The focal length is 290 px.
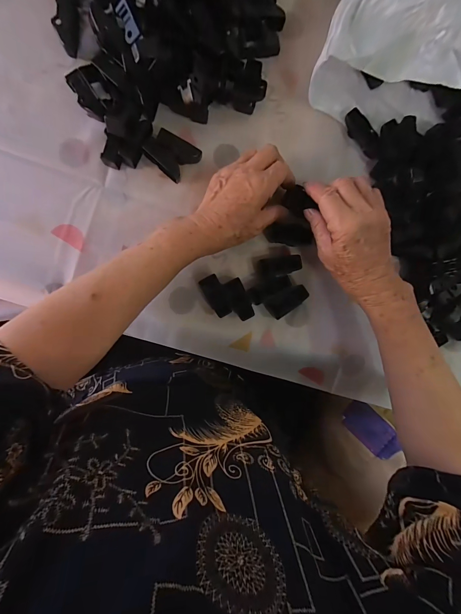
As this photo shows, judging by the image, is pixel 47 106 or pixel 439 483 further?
pixel 47 106

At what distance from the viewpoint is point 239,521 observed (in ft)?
0.698

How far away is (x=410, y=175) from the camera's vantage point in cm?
34.0

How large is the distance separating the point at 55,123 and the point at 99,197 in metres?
0.091

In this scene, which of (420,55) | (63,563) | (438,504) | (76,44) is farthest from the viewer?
(76,44)

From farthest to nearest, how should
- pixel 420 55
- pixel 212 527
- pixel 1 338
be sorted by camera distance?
pixel 420 55
pixel 1 338
pixel 212 527

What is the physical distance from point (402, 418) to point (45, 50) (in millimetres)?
556

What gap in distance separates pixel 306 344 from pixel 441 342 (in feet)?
0.583

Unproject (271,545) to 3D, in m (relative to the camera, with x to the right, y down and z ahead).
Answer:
(0.029, 0.170, 0.205)

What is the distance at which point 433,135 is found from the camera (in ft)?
1.160

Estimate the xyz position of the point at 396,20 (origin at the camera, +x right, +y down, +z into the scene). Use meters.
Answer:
(0.157, -0.273, 0.274)

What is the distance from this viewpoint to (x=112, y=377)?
1.289ft

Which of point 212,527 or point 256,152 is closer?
point 212,527

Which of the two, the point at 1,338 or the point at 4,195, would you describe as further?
the point at 4,195

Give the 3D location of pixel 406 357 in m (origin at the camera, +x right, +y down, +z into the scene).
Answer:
(0.177, 0.051, 0.289)

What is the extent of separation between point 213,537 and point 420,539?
0.567 ft

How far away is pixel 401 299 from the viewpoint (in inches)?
11.47

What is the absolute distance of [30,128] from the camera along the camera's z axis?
0.319 metres

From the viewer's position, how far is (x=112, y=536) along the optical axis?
0.170 meters

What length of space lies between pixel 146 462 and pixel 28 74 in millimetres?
416

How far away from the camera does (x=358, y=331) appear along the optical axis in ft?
1.209

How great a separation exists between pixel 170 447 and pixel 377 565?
0.185 meters

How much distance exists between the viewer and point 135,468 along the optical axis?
0.731 ft
